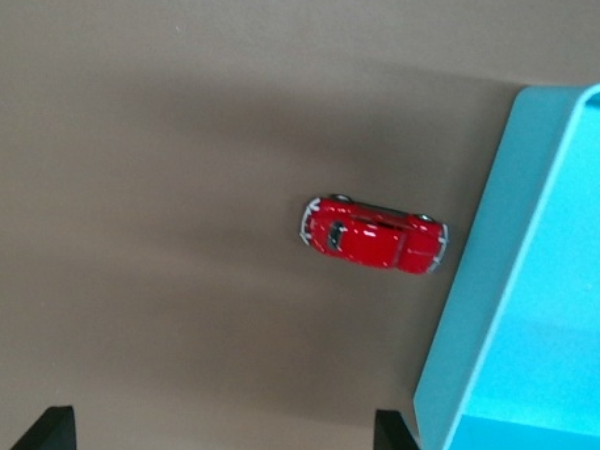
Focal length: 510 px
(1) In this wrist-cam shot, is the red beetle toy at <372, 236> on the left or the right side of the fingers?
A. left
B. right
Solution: B.
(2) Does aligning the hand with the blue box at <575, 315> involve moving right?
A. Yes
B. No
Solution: A.
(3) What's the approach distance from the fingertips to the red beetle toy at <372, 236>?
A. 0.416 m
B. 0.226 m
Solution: B.
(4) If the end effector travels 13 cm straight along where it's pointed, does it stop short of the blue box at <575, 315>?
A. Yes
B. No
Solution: A.
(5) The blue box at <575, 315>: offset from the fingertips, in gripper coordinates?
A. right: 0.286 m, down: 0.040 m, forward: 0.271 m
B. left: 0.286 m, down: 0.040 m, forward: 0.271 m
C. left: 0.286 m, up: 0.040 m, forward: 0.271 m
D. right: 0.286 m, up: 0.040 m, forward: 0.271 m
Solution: A.
